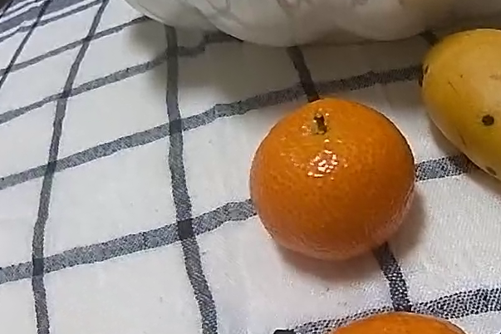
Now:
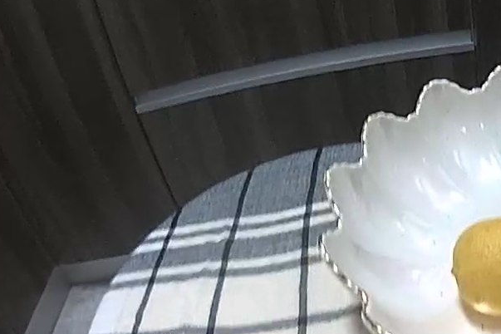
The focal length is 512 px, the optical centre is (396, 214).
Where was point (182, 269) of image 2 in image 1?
[2, 34]
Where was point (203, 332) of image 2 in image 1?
[2, 72]
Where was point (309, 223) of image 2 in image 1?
out of view
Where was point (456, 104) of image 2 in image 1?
out of view
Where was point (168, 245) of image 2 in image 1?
out of view
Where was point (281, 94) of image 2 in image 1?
out of view
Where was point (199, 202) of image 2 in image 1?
out of view
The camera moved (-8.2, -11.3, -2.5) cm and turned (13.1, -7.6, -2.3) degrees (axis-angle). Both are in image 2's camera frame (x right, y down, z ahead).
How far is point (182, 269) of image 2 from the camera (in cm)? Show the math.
In image 1: (2, 34)
Lens distortion: too large to triangulate
Depth ~ 35.5 cm
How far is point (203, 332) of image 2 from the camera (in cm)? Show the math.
In image 1: (2, 72)
Lens distortion: too large to triangulate
Depth ~ 30.7 cm
